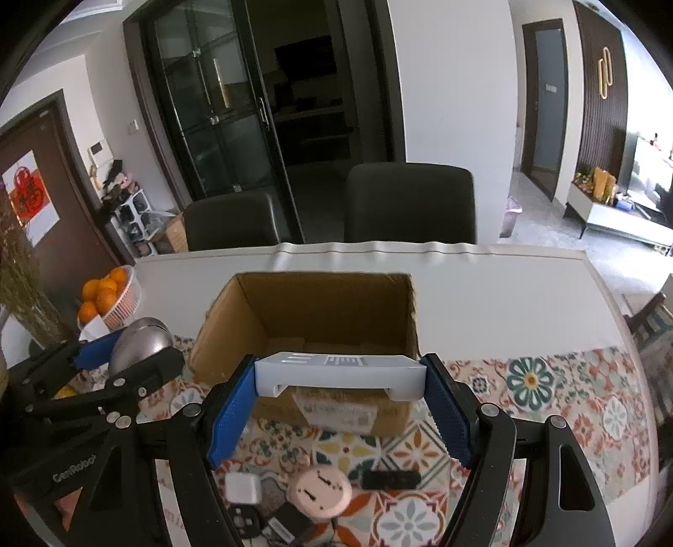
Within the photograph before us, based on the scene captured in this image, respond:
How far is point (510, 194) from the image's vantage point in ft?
7.155

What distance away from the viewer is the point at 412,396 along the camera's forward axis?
0.340 ft

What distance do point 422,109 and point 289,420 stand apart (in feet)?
4.293

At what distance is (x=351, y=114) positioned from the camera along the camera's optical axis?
1.267m

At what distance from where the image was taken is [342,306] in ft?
1.096

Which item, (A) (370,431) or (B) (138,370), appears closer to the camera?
(B) (138,370)

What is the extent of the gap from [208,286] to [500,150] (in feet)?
4.710

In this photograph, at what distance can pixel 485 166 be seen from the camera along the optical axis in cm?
111.2

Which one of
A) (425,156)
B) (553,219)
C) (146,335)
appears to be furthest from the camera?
(553,219)

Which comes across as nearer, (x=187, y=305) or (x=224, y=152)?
(x=187, y=305)

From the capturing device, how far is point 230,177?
154.0 centimetres

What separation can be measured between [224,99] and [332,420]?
168.8cm

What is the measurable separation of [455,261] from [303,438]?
44.2 centimetres

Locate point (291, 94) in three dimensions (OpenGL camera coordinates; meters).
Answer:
(-0.604, 2.412, -2.499)

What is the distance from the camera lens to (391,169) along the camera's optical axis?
66.2cm

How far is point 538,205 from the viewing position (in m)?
1.981

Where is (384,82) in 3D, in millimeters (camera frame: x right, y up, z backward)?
(225, 1059, -998)
